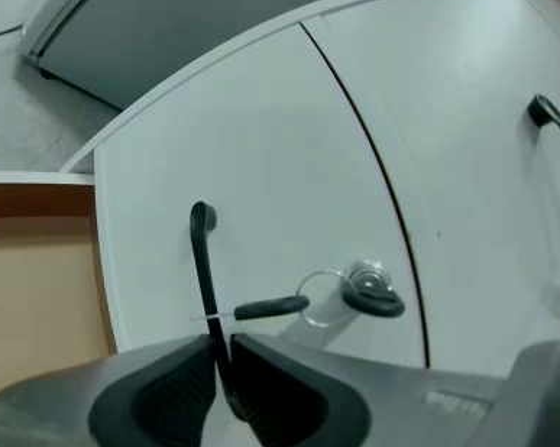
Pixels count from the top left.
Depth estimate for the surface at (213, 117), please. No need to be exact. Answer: approx. 109 mm
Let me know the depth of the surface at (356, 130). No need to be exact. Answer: approx. 94 mm
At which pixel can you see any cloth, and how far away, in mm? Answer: I can't see the cloth here.
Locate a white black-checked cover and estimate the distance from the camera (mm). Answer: I don't see the white black-checked cover anywhere in the frame.
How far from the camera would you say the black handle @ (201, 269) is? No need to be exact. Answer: approx. 101 mm
